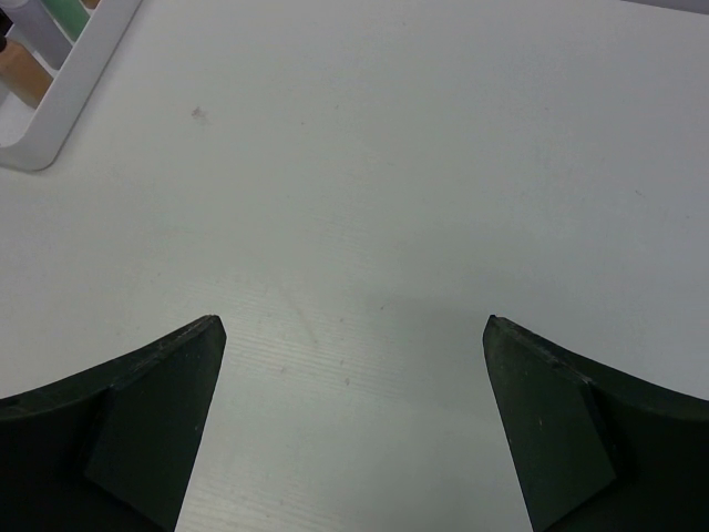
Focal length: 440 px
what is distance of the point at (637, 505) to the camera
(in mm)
Roughly 68 millimeters
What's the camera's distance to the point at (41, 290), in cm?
Roughly 38.2 centimeters
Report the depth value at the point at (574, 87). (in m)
Roughly 0.440 meters
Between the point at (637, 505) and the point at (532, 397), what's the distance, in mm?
Roughly 39 millimeters
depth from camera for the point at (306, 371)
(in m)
Roughly 0.355 meters
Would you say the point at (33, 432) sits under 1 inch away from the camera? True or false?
False
